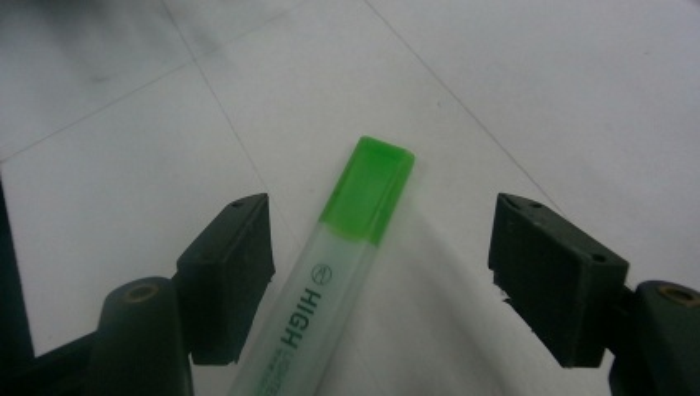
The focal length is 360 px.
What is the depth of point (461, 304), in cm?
12.8
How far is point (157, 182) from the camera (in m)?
0.159
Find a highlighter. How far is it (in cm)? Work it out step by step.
Location: (346, 246)
Edge pixels: (297, 262), (357, 293)
Span in pixels = sqrt((357 - 297)^2 + (293 - 262)^2) = 68 px
True span: about 2.3 cm
Depth = focal length * true span / span in pixels = 360 * 2.3 / 68 = 12.2 cm
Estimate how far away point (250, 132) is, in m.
0.164
